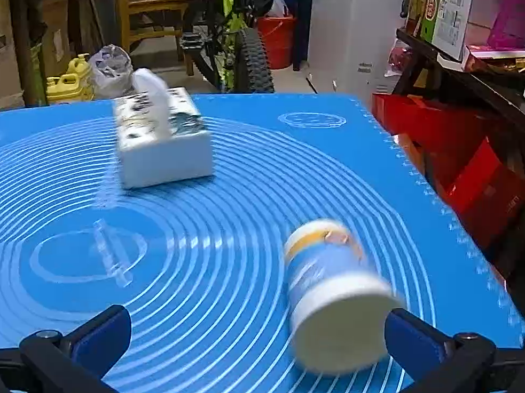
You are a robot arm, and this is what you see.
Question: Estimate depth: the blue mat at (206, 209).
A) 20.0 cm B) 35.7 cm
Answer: B

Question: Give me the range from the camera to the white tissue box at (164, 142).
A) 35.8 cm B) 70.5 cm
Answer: A

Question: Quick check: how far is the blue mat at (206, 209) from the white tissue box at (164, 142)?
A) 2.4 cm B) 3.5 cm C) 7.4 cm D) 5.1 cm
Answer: C

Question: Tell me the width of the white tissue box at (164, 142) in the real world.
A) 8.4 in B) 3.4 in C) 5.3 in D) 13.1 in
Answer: B

